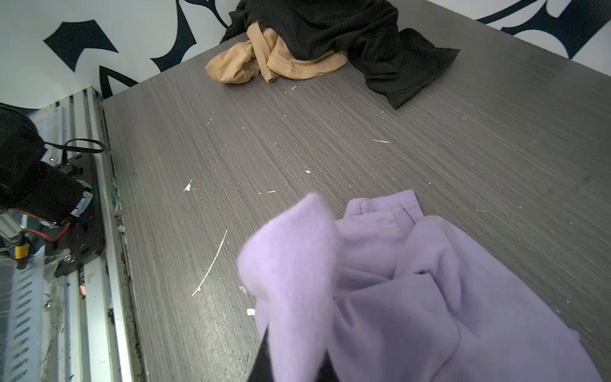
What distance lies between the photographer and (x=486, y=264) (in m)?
0.186

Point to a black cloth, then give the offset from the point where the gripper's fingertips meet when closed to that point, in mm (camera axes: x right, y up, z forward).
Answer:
(357,29), offset (106, 294, 248)

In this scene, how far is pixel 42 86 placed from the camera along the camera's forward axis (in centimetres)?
45.1

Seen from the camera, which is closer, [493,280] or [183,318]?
[493,280]

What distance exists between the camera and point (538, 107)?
305 millimetres

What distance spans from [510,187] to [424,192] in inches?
3.84

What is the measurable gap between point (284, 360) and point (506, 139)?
1.261ft

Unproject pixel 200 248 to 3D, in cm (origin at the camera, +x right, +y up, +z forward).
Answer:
(-11.6, -6.6, 27.2)

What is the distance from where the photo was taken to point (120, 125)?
0.411 metres

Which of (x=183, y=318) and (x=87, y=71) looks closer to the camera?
(x=183, y=318)

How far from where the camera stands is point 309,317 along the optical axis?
0.212 feet

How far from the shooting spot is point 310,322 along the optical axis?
6.4cm

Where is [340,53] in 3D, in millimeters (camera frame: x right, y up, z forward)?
(88, 236, 387)

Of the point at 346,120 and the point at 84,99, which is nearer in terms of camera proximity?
the point at 346,120

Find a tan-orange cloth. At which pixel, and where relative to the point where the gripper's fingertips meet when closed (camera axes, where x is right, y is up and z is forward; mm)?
(251, 63), offset (-74, 278, 307)

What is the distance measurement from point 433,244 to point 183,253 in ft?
0.901

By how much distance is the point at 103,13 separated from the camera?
430mm

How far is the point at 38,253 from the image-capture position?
0.930ft

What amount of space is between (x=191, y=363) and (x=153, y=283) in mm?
98
